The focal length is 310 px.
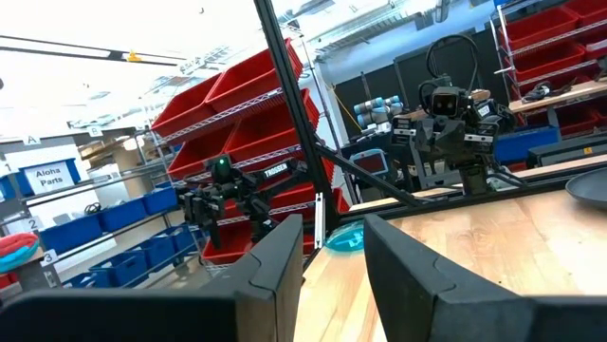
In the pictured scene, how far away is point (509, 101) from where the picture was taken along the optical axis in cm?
279.2

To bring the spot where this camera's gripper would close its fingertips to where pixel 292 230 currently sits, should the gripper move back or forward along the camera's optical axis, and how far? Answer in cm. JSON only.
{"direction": "back", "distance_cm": 2.0}

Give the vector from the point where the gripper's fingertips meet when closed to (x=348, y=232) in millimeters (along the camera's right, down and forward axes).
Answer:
(94, 125, 639)

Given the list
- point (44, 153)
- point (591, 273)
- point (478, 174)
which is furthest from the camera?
point (44, 153)

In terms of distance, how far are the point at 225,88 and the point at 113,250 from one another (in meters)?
2.231

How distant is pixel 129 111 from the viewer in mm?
3580

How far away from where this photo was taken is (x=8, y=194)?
239.1 centimetres

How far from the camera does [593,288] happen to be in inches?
13.69

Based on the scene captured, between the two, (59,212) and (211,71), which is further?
(211,71)

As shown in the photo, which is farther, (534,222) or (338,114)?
(338,114)

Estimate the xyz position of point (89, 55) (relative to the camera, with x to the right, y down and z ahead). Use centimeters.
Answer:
(-187.9, -101.9, 265.8)

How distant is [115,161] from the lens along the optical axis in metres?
3.512

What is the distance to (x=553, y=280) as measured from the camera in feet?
1.238

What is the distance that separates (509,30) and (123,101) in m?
3.990

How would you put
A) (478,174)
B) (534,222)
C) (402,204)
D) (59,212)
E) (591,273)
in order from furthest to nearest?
(59,212)
(402,204)
(478,174)
(534,222)
(591,273)

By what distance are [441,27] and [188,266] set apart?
13.063ft

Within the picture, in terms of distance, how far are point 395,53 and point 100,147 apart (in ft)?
12.304

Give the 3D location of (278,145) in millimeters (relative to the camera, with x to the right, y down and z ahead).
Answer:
(-142, -142, 1629)

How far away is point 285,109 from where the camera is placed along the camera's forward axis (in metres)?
1.689

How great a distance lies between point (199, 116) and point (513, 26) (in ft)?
8.854

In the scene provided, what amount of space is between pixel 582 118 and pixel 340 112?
216.3 centimetres

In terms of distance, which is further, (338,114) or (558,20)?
(338,114)

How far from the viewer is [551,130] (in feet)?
7.558

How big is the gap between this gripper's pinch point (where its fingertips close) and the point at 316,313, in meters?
0.418

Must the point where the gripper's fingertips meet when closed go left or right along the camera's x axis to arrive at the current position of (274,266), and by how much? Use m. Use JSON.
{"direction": "left", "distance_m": 0.017}

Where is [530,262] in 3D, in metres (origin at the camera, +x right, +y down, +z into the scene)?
(0.314, 0.125, 0.425)

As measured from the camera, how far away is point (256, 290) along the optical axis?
2.26 inches
